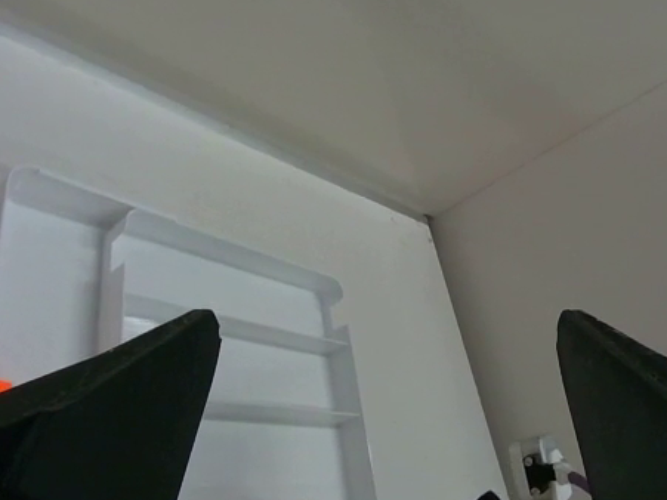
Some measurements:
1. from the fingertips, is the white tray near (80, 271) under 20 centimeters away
No.
